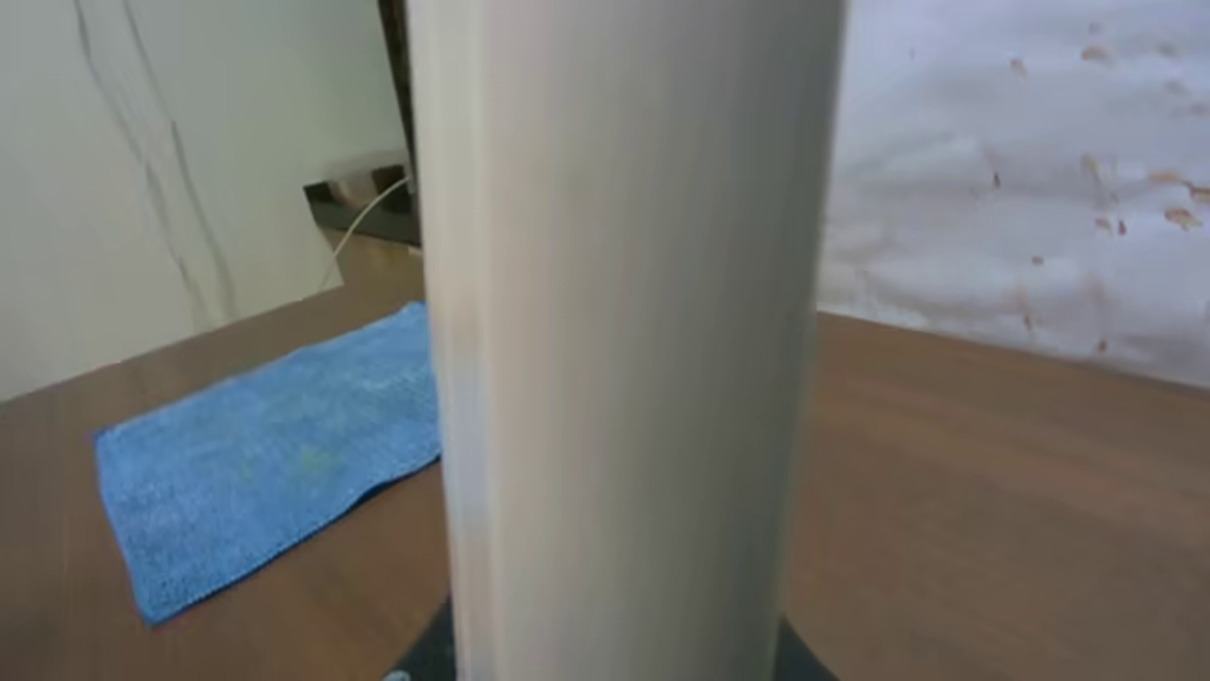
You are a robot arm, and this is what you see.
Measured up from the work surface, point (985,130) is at 5.5 inches.
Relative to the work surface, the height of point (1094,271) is 2.3 inches.
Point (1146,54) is 7.0 inches above the work surface.
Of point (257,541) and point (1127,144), point (1127,144) is higher.
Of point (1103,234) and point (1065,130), point (1065,130) is higher.
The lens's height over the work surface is 8.8 inches.
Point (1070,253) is 2.7 inches above the work surface.
